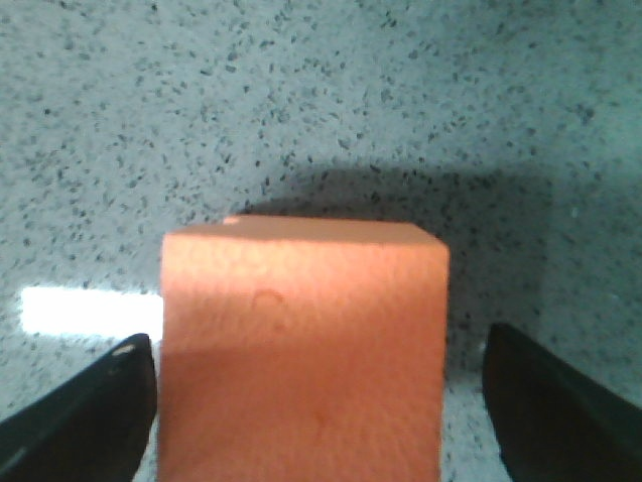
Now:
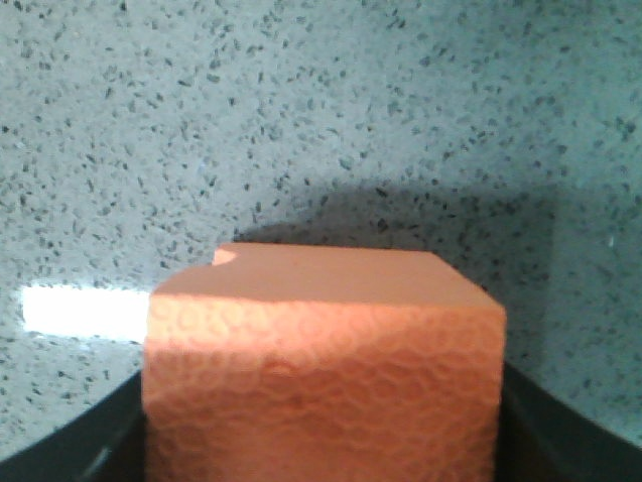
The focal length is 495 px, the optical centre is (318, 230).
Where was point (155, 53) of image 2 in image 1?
[181, 47]
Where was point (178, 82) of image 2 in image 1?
[200, 71]
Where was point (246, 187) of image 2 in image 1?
[257, 163]
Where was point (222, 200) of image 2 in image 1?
[235, 175]
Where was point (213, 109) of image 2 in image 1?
[229, 95]
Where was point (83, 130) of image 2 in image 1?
[115, 113]
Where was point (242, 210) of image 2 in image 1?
[253, 184]
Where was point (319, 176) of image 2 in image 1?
[321, 155]
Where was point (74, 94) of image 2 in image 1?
[109, 81]
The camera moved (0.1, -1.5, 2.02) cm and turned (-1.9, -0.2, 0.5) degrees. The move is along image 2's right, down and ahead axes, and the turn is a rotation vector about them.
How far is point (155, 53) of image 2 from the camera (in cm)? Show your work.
Match in image 1: (181, 47)
Lens distortion: small
Without the rotation = (181, 47) rotated by (1.9, 0.2, -0.5) degrees = (179, 30)
Parallax in x = 179 - 155 = 24 px
Pixels from centre = 179 - 318 = -139 px
Depth = (focal length * move right - pixels from centre * move ahead) / parallax = (495 * 0.1 - (-139) * 2.02) / 24 = (49.5 - (-280.78)) / 24 = 330.28 / 24 = 13.8 cm
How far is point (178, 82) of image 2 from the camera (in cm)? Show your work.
Match in image 1: (200, 71)
Lens distortion: small
Without the rotation = (200, 71) rotated by (1.9, 0.2, -0.5) degrees = (199, 54)
Parallax in y = 54 - 82 = -28 px
Pixels from centre = 54 - 230 = -176 px
Depth = (focal length * move down - pixels from centre * move ahead) / parallax = (495 * (-1.5) - (-176) * 2.02) / (-28) = (-742.5 - (-355.52)) / (-28) = -386.98 / (-28) = 13.8 cm
